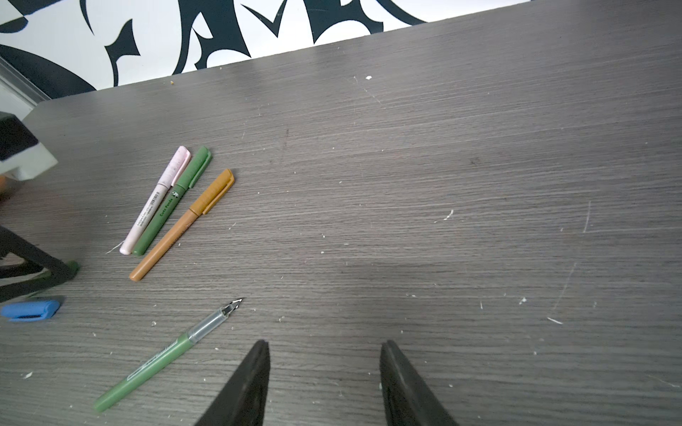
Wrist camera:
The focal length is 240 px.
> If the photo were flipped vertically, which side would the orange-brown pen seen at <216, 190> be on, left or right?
left
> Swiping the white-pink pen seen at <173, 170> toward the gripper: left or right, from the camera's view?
right
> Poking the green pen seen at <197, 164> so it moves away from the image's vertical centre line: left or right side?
right
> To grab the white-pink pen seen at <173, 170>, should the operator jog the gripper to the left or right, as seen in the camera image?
left
